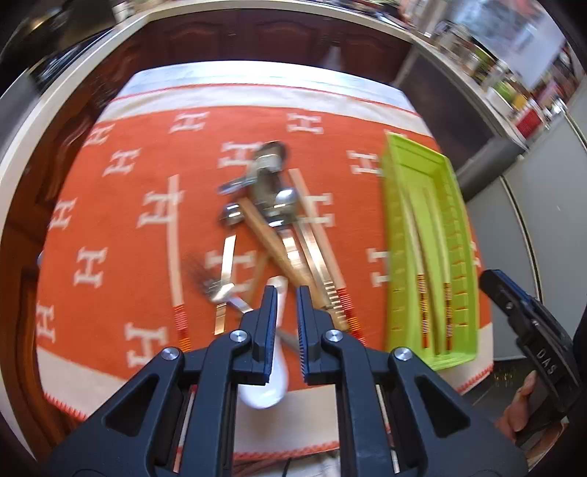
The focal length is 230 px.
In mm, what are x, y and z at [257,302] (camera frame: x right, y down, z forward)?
(-28, 67, 204)

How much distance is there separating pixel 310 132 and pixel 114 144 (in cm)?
30.3

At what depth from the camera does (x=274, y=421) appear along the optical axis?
0.514 feet

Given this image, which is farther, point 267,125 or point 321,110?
point 321,110

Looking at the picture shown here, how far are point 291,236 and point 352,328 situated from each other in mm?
113

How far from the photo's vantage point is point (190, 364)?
0.210 feet

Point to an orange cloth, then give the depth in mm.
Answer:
(121, 228), 207 mm

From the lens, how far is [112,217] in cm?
20.9

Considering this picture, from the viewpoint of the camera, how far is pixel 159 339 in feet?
0.56

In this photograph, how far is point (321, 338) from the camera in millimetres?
78

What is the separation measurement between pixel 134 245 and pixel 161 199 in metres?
0.06

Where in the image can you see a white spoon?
(270, 382)

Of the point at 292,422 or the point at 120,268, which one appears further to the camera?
the point at 120,268

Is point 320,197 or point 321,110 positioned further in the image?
point 321,110

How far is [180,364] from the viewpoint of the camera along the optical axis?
60mm

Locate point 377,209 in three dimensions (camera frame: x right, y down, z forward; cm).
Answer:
(11.4, -2.8, 27.0)

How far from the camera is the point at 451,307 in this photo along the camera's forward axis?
22.3 cm

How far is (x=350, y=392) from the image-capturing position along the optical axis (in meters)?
0.05

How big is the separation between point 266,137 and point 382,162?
16.8cm
